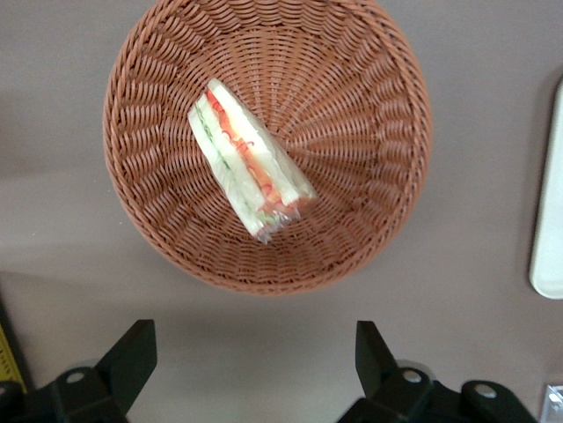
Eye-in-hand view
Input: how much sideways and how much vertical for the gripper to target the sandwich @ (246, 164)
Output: Left by 1.6 cm / up by 7.4 cm
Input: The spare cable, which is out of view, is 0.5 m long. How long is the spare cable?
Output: 0.5 m
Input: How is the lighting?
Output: Soft and fairly even
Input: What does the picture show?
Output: A wrapped sandwich lies in a round brown wicker basket on a grey surface, with black gripper fingers at the bottom edge.
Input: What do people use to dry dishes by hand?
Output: A tea towel
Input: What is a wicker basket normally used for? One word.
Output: Storage
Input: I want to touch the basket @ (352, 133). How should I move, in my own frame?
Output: Right by 8.2 cm / up by 10.4 cm / forward by 19.7 cm
